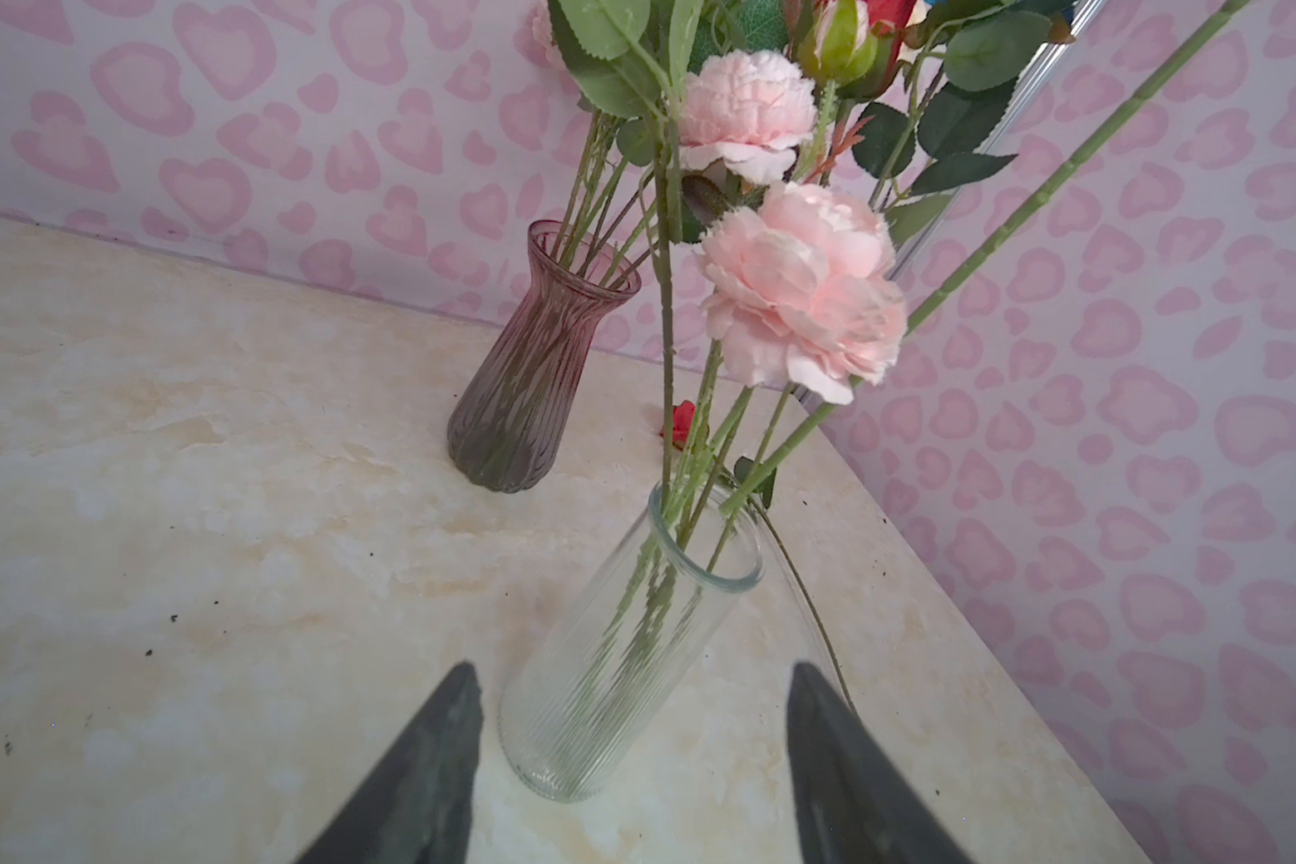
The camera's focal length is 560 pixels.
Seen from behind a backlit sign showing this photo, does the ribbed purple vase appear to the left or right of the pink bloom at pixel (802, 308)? right
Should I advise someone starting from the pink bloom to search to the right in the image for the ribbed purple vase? no
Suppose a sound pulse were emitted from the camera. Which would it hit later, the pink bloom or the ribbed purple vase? the ribbed purple vase
